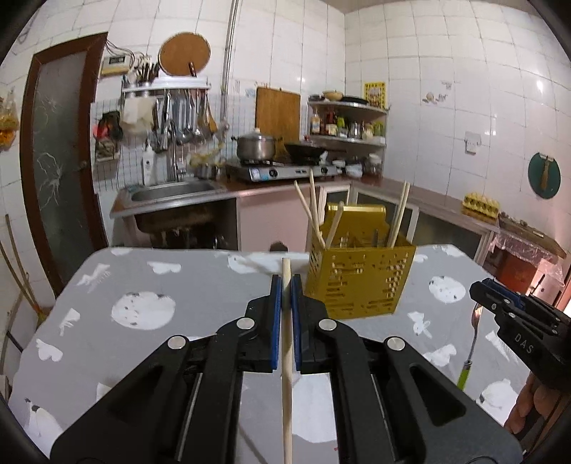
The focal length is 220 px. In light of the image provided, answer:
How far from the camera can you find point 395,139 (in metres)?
1.727

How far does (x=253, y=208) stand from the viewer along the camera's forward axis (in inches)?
46.74

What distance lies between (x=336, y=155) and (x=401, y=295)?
1945 millimetres

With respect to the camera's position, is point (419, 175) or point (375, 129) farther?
point (375, 129)

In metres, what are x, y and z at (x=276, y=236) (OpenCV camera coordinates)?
(-0.059, 0.059, 1.377)

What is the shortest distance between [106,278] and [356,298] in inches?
18.59

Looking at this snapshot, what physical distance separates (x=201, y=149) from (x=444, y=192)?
1.910m

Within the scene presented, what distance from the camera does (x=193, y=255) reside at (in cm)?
46.7

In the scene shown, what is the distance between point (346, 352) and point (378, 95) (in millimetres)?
2292

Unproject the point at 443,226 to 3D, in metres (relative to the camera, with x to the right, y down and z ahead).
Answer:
(0.970, -0.007, 1.105)

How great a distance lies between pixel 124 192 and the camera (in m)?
1.006

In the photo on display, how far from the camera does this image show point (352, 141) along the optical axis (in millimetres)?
1734

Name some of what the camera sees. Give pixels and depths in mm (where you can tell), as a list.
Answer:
- yellow holder (360, 275): 294 mm
- tabletop (161, 278): 373 mm
- chopstick (286, 357)

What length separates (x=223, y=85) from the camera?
129.7cm

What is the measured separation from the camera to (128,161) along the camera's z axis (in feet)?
3.623

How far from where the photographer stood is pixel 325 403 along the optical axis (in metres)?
0.190

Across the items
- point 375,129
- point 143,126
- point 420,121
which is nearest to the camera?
point 143,126

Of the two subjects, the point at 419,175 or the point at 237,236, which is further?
the point at 419,175
